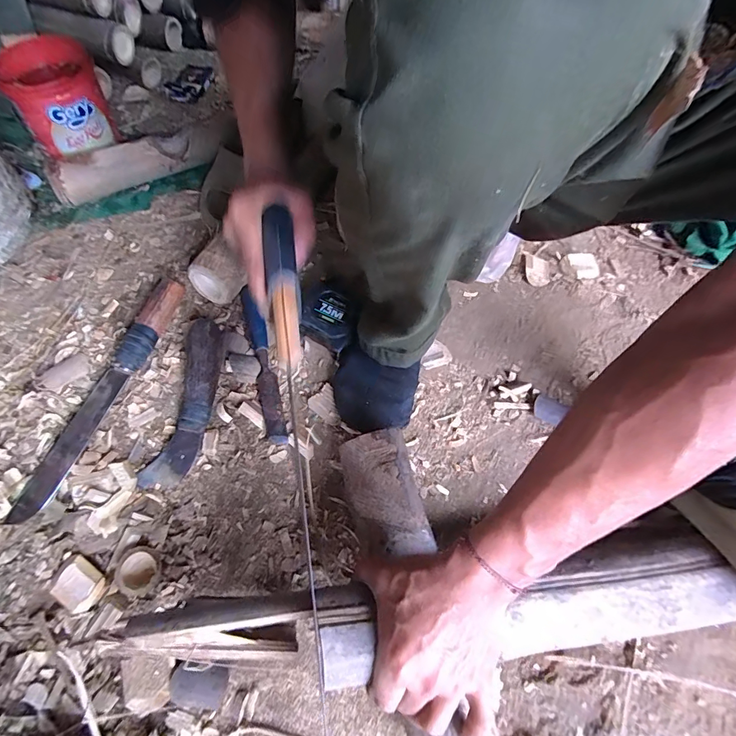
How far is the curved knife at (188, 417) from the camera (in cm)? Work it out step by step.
Opposite edges: (216, 323), (159, 488)
Real size parallel to the image plane ≈ 21.6 cm
Size in the image = √((216 - 159)² + (488 - 323)²) = 175 px
Focal length ≈ 400 px
Depth = focal length · real size / size in the image = 400 · 21.6 / 175 = 49.4 cm
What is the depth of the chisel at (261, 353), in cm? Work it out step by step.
Opposite edges: (247, 287), (278, 445)
Real size parallel to the image plane ≈ 21.0 cm
Size in the image = √((278 - 247)² + (445 - 287)²) = 161 px
Depth = focal length · real size / size in the image = 400 · 21.0 / 161 = 52.2 cm
